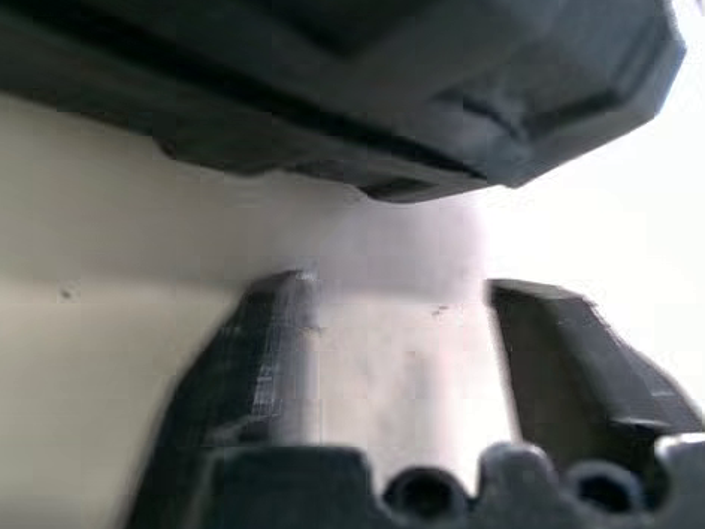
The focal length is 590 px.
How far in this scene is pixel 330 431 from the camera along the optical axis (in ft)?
0.374

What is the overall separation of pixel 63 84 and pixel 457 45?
4.8 cm

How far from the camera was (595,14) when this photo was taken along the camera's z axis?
0.255 ft

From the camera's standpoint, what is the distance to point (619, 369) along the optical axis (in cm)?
7.5

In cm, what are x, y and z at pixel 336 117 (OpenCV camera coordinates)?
(-0.2, -1.9, 7.8)

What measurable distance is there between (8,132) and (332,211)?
0.062 metres

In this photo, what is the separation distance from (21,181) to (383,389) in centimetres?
7.9

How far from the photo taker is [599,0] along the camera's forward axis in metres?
0.077

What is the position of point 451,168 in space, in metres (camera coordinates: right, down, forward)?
(0.016, -0.015, 0.094)

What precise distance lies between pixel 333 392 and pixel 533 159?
58 mm

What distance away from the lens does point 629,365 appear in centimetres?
7.5

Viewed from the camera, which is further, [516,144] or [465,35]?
[516,144]

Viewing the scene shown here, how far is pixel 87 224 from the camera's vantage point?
0.287 ft

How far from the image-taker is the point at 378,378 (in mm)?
126

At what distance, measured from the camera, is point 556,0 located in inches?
2.73

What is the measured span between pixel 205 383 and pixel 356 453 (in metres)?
0.021

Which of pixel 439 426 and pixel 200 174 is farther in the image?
pixel 439 426

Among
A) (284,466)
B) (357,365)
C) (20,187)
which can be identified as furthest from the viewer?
(357,365)

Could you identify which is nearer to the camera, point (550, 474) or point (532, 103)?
point (550, 474)

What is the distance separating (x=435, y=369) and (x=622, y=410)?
0.240 ft

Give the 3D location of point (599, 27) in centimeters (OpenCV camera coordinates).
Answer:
(3.3, -3.2, 7.9)

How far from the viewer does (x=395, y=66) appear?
2.93 inches

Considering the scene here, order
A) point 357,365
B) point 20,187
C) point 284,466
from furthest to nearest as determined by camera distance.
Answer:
point 357,365 → point 20,187 → point 284,466
